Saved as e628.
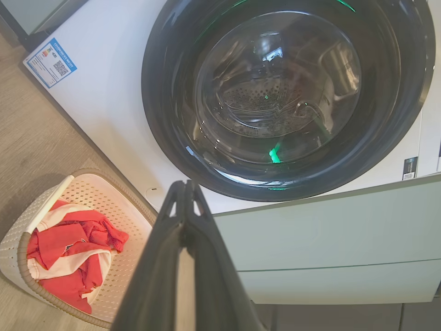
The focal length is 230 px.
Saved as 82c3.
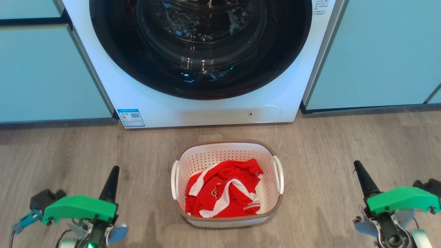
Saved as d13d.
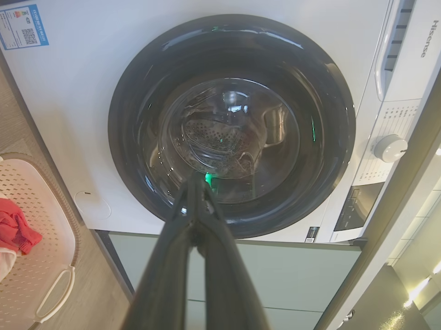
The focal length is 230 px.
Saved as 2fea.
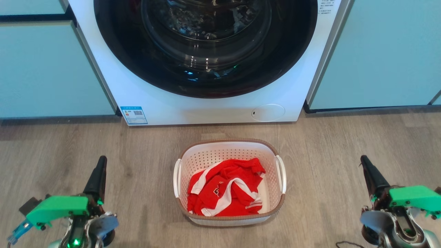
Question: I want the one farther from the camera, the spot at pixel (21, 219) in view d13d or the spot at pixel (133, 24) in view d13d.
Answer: the spot at pixel (21, 219) in view d13d

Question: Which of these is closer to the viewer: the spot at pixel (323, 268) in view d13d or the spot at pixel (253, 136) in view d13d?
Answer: the spot at pixel (253, 136) in view d13d

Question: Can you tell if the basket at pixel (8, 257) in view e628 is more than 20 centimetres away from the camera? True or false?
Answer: true

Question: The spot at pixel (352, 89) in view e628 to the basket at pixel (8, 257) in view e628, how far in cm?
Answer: 61.2 centimetres

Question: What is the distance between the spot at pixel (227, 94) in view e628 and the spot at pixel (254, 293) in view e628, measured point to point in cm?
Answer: 111.4 centimetres

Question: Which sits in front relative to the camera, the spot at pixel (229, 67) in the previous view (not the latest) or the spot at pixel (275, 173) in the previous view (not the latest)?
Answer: the spot at pixel (229, 67) in the previous view (not the latest)

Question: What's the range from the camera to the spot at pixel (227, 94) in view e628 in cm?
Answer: 45.4 centimetres

